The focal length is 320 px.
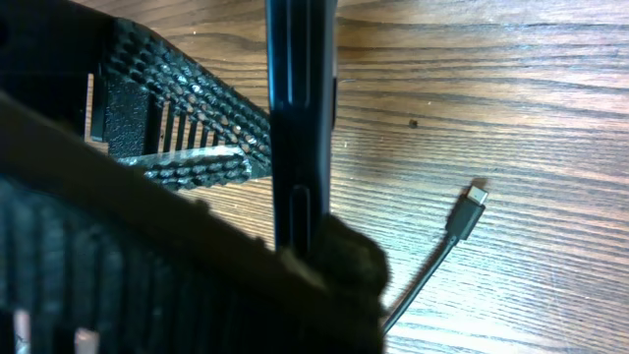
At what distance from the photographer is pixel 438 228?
0.565 feet

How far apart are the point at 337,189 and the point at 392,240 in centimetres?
4.4

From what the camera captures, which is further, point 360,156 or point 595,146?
point 360,156

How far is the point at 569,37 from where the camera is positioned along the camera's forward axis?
126 millimetres

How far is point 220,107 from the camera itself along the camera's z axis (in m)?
0.121

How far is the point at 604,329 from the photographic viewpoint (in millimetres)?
154

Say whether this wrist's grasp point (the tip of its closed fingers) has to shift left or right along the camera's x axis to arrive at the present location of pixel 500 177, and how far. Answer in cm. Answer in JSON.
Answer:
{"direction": "right", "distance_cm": 9.1}

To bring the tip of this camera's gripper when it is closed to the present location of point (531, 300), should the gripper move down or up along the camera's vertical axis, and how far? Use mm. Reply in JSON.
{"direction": "down", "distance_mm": 30}

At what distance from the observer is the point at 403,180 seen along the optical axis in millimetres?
172

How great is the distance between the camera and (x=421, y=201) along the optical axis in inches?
6.76

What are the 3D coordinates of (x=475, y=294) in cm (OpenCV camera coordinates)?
(9.0, 6.6, 17.5)

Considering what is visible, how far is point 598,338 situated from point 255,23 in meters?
0.241

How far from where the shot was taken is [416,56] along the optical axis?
151 mm

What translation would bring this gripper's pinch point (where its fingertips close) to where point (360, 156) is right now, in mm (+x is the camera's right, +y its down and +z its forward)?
(27, -45, 83)

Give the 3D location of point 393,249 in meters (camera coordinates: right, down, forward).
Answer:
(0.048, 0.043, 0.187)

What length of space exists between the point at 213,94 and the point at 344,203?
0.336 ft

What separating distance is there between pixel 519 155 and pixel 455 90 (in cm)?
4.2

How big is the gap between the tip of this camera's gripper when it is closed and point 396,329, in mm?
138

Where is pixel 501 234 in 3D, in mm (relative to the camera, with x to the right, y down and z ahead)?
(96, 30, 160)

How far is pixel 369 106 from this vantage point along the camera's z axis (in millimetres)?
167

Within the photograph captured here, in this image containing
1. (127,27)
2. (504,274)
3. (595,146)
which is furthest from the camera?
(504,274)

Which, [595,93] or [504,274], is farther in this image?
[504,274]

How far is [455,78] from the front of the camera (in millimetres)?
147

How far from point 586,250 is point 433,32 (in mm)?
123

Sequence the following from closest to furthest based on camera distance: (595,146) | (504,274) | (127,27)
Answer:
(127,27) < (595,146) < (504,274)

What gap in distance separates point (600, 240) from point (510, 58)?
3.63 inches

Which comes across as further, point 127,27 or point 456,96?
point 456,96
